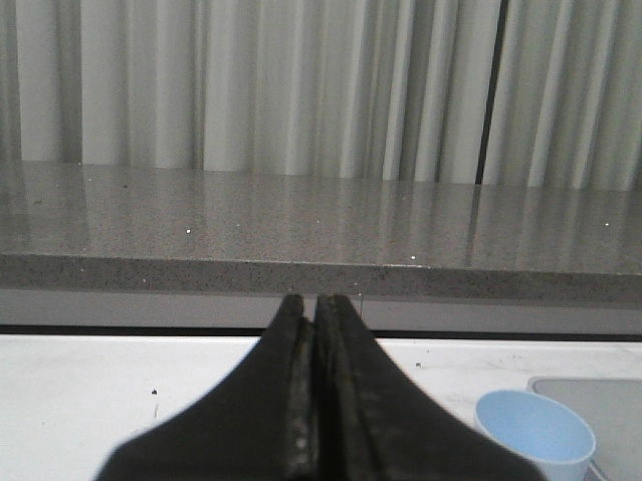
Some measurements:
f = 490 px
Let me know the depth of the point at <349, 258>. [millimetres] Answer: 610 millimetres.
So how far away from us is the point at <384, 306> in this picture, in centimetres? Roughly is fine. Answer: 62 centimetres.
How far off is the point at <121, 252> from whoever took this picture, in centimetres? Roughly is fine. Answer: 58 centimetres.
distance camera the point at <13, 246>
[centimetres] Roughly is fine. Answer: 57 centimetres.
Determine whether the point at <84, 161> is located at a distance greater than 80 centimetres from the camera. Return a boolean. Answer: True
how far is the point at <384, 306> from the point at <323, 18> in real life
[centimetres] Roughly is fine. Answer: 78 centimetres.
